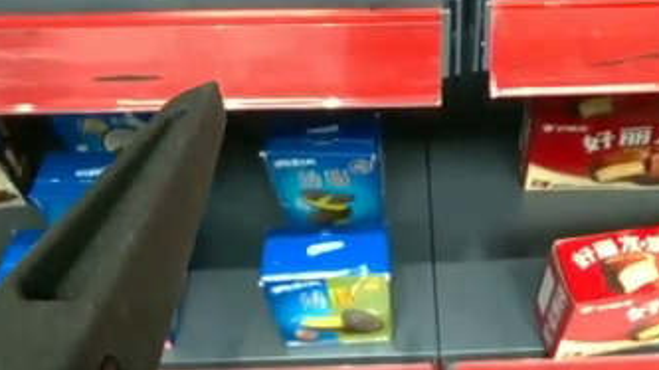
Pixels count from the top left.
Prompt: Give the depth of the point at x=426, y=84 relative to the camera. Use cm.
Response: Depth: 26.6 cm.

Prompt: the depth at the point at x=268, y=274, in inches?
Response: The depth is 20.2 in.

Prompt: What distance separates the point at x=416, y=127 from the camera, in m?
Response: Estimated at 0.727 m.

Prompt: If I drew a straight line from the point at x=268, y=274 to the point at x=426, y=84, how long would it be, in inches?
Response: Close to 11.1 in.

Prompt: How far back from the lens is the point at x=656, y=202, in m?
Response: Somewhere near 0.638 m.

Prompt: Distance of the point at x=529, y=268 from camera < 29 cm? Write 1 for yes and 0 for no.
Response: 0

